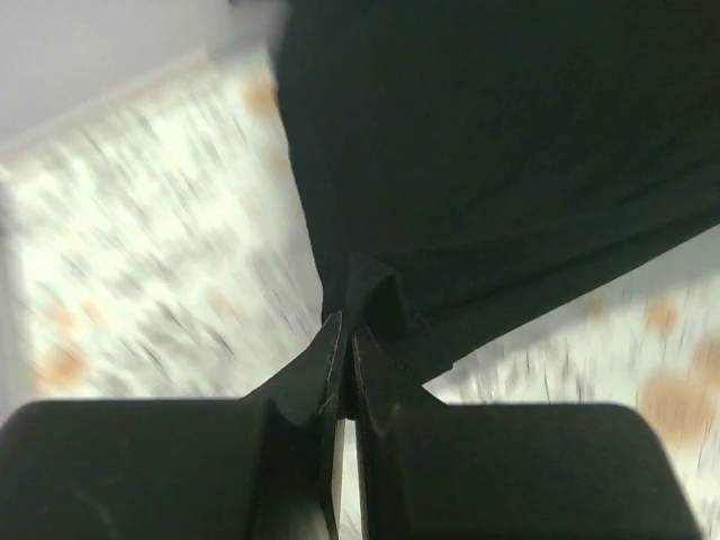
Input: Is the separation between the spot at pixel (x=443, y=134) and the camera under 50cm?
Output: yes
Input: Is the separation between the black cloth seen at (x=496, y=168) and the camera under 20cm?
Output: no
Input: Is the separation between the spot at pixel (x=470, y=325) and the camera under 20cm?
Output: no
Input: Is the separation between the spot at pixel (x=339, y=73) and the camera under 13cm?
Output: no
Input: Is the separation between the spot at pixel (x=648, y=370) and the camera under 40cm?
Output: yes
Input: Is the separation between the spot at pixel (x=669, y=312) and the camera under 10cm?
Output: no
